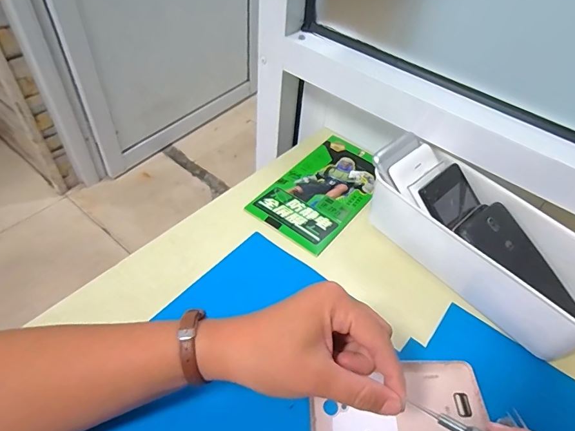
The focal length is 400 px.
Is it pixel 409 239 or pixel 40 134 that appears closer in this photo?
pixel 409 239

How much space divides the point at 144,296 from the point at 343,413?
0.211 metres

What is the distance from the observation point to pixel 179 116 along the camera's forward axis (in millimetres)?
1614

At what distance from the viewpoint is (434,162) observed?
428 mm

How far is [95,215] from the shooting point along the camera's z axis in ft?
4.463

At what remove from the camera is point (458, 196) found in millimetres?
458

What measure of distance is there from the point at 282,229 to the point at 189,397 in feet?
0.647

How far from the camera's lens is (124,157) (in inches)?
59.65

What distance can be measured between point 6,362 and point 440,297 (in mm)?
373

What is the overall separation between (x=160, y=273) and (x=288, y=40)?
31.9 centimetres

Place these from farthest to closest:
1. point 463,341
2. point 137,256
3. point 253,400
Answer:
1. point 137,256
2. point 463,341
3. point 253,400

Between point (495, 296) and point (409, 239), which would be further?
point (409, 239)

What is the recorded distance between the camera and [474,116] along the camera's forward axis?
17.87 inches

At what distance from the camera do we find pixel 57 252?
1.308 metres

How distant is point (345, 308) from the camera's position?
0.890 feet

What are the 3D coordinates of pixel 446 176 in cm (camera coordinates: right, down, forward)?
(16.7, -4.1, 41.4)

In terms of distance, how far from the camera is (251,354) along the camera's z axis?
0.854 ft

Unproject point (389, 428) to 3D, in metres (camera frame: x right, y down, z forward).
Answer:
(0.083, 0.172, 0.323)

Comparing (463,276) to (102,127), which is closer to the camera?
(463,276)

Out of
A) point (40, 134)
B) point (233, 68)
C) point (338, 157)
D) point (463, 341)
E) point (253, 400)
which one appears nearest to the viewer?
point (253, 400)

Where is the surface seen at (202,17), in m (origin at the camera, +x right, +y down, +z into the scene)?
(-0.316, -0.746, 1.506)

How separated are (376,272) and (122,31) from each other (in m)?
1.276

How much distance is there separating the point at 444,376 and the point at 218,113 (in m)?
1.553
